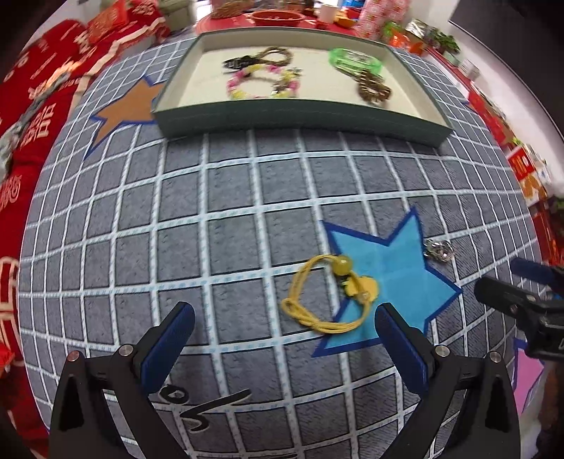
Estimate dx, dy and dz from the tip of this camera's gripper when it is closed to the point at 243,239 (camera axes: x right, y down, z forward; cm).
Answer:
(-2.6, -3.6, 0.7)

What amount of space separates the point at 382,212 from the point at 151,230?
17.1 centimetres

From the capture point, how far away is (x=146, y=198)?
0.142m

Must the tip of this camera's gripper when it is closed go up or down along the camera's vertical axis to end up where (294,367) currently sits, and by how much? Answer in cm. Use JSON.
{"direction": "down", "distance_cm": 4.2}

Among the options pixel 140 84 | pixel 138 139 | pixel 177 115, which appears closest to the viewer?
pixel 177 115

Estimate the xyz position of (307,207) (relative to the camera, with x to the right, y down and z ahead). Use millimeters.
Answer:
(15, -23, 148)

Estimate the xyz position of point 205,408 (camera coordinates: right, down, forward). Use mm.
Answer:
(-51, 107, 103)

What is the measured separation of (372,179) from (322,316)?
0.368 ft

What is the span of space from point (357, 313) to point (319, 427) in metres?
0.084

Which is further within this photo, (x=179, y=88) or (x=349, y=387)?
(x=179, y=88)

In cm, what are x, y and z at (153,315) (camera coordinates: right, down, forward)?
(-8.6, 4.8, 11.8)

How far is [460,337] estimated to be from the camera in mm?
127

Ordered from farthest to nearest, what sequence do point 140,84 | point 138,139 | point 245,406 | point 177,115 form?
point 140,84 > point 138,139 > point 177,115 > point 245,406

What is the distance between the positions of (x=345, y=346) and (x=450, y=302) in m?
0.099

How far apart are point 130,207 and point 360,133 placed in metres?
0.208

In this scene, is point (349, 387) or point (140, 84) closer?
point (349, 387)

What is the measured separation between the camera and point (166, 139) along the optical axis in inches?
6.26

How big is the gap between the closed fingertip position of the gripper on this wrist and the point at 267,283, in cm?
1.4

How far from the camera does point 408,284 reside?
0.451 ft

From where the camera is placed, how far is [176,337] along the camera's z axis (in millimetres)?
86

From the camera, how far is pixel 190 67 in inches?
7.16

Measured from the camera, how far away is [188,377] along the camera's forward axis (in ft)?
0.357

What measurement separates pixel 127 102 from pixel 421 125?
0.336 meters

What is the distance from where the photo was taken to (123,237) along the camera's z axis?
132 millimetres

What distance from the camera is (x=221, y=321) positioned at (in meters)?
0.122

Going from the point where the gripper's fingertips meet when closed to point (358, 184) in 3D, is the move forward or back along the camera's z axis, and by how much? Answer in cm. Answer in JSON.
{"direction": "forward", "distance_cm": 2.7}

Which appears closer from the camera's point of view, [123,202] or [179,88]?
[123,202]
